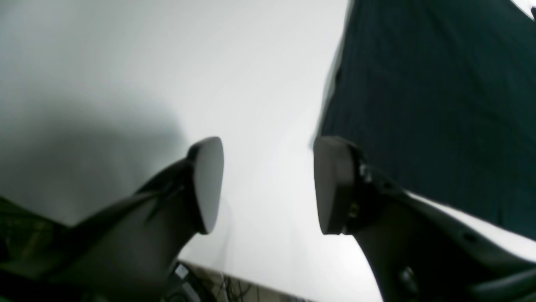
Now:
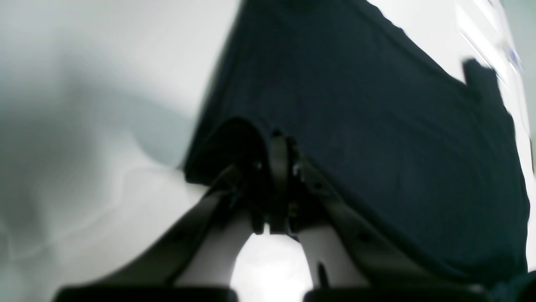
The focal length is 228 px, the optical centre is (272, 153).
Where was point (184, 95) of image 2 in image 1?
[300, 56]
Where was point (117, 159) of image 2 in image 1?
[265, 100]
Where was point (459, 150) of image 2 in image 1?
out of view
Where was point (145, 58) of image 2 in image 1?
[273, 33]
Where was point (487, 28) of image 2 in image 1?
out of view
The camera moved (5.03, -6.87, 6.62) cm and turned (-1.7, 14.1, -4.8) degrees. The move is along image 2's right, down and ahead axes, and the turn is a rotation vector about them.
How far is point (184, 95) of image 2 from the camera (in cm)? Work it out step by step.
Same point in image 1: (300, 56)
Lens distortion: small
With the camera's turn undone = (300, 56) rotated by (1.7, -14.1, 4.8) degrees = (252, 49)
Parallax in x = 252 − 184 = 68 px
Pixels from centre = 252 − 272 = -20 px
Depth = (focal length × move right − pixels from centre × move ahead) / parallax = (228 × 5.03 − (-20) × 6.62) / 68 = (1146.84 − (-132.4)) / 68 = 1279.24 / 68 = 18.8 cm
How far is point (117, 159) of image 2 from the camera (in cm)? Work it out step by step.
Same point in image 1: (265, 100)
Lens distortion: small
With the camera's turn undone = (265, 100) rotated by (1.7, -14.1, 4.8) degrees = (212, 88)
Parallax in x = 212 − 117 = 95 px
Pixels from centre = 212 − 272 = -60 px
Depth = (focal length × move right − pixels from centre × move ahead) / parallax = (228 × 5.03 − (-60) × 6.62) / 95 = (1146.84 − (-397.2)) / 95 = 1544.04 / 95 = 16.3 cm
